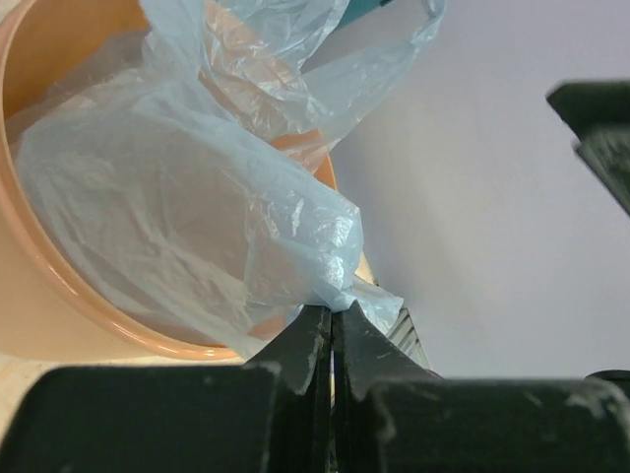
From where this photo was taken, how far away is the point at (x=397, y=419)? Around 3.1 centimeters
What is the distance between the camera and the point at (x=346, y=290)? Around 12.0 centimeters
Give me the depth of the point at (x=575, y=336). Around 73.5 centimeters
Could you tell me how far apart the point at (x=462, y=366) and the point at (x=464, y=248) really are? Around 26.3 centimeters
